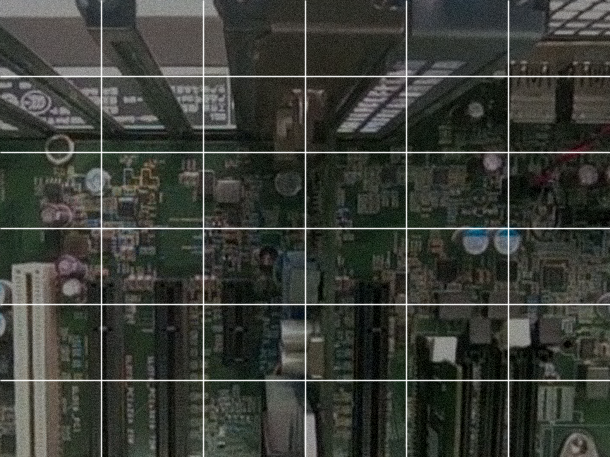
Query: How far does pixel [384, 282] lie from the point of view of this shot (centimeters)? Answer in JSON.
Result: {"estimate_cm": 21}
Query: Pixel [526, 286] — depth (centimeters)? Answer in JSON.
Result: {"estimate_cm": 22}
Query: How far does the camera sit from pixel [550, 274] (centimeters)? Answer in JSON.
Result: {"estimate_cm": 22}
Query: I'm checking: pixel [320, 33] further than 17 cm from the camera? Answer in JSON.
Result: {"estimate": false}
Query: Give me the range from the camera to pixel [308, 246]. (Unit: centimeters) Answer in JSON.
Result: {"estimate_cm": 21}
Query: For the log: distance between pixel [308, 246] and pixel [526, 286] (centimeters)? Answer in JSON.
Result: {"estimate_cm": 7}
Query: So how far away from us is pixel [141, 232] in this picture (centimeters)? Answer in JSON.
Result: {"estimate_cm": 21}
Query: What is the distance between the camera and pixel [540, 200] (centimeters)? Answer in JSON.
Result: {"estimate_cm": 21}
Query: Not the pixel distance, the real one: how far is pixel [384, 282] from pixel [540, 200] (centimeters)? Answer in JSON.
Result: {"estimate_cm": 5}
